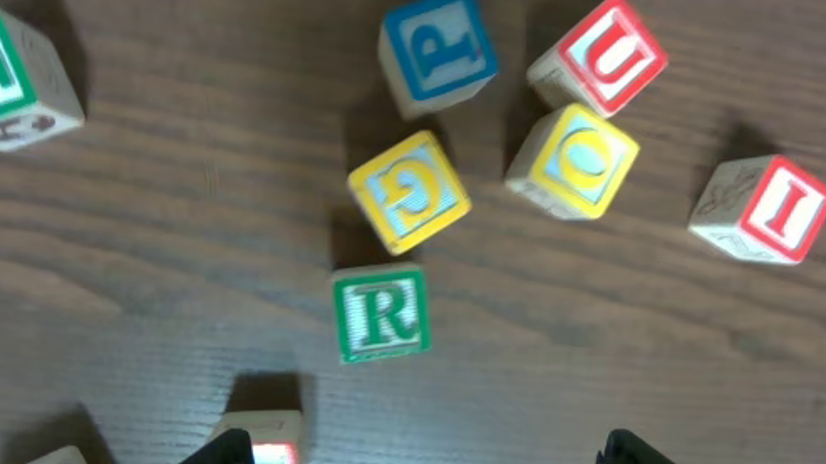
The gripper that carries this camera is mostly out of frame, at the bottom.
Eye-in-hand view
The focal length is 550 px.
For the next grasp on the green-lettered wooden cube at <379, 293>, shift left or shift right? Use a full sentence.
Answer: The green-lettered wooden cube at <379, 293> lies to the gripper's left.
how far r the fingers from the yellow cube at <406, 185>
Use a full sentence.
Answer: From the fingertips, the distance to the yellow cube at <406, 185> comes to 10.0 centimetres.
